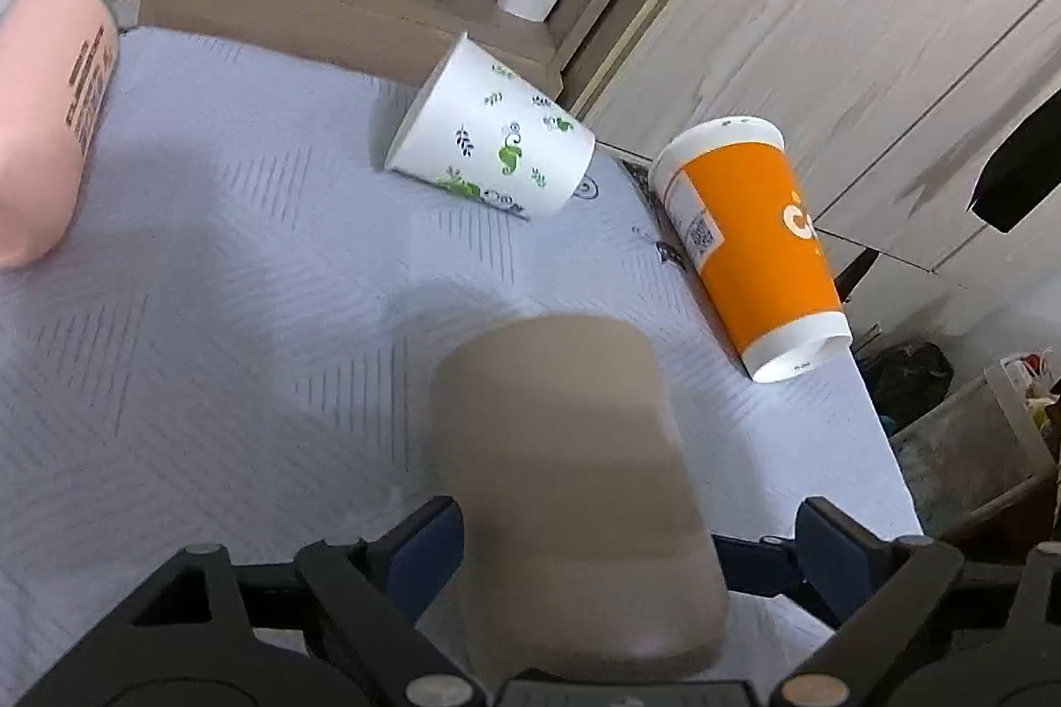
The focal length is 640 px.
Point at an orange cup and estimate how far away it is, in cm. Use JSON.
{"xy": [753, 249], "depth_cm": 32.5}
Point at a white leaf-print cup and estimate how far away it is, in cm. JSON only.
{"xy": [491, 133], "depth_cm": 25.7}
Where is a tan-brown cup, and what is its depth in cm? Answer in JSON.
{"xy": [569, 489], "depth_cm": 14.3}
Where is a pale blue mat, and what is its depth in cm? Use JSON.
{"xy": [187, 343], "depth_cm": 18.0}
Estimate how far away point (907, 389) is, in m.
1.272
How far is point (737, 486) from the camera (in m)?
0.294
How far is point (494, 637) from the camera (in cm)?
13.5
